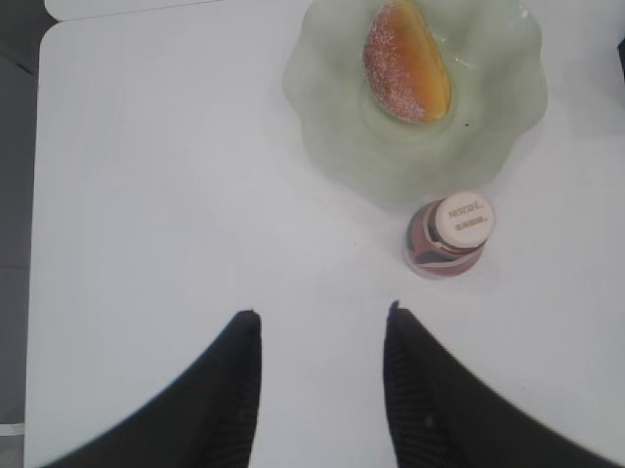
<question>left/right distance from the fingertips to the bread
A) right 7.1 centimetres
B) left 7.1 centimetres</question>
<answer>A)</answer>
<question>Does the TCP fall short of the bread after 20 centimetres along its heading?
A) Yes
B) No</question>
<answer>A)</answer>
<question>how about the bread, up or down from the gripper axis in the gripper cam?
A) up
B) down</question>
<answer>A)</answer>
